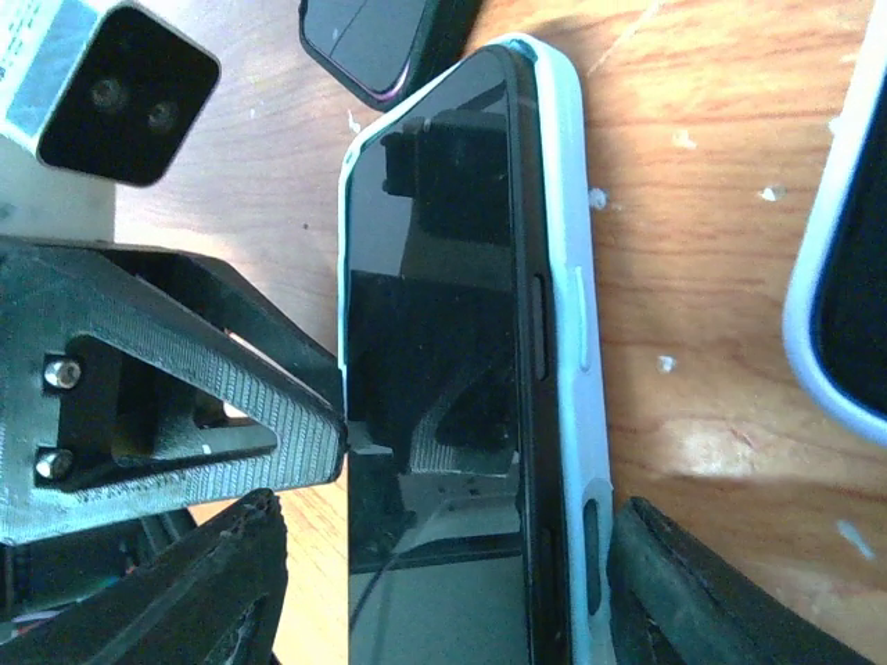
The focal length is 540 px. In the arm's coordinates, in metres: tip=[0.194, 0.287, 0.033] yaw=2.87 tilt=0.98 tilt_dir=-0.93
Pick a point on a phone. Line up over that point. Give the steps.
Phone: pixel (481, 491)
Spot straight below the gripper: (480, 507)
Error right in the image ~ 0.000 m
Error up in the image ~ 0.003 m
Image right, in the arm's axes = (cos(yaw), sin(yaw)) = (cos(2.87), sin(2.87)) = (-0.963, 0.268)
Image up, in the arm's axes = (-sin(yaw), cos(yaw)) = (-0.268, -0.963)
Move = error right * image right + error up * image up = 0.000 * (-0.963, 0.268) + 0.003 * (-0.268, -0.963) = (-0.001, -0.003) m
Target = tip + move = (0.194, 0.287) + (-0.001, -0.003) = (0.193, 0.284) m
Length of the move = sqrt((-0.001)**2 + (-0.003)**2) = 0.003 m
Lined up before the move (within 0.02 m)? 0.003 < 0.02, so yes
